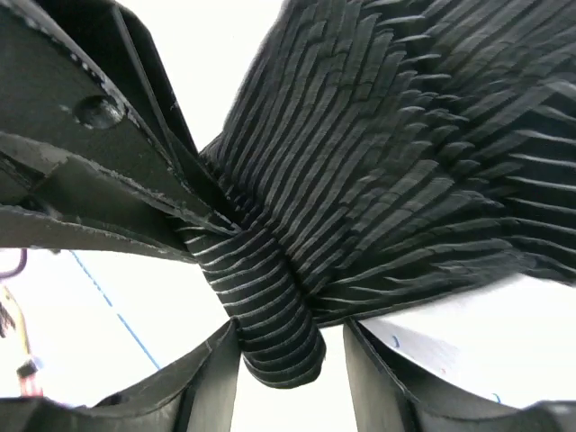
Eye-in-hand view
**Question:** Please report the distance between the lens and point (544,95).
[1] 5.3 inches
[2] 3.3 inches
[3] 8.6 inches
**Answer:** [2]

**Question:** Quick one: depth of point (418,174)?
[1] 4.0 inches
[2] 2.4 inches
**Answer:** [1]

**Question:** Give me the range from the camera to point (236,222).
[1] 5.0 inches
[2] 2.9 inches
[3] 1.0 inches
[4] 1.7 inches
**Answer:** [1]

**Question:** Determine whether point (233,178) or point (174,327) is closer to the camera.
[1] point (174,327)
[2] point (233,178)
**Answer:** [2]

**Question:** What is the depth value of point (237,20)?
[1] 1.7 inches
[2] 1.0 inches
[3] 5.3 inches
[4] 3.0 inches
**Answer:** [3]

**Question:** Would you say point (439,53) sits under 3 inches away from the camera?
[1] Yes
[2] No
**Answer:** [2]

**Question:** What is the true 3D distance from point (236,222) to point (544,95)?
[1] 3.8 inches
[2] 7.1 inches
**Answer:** [1]

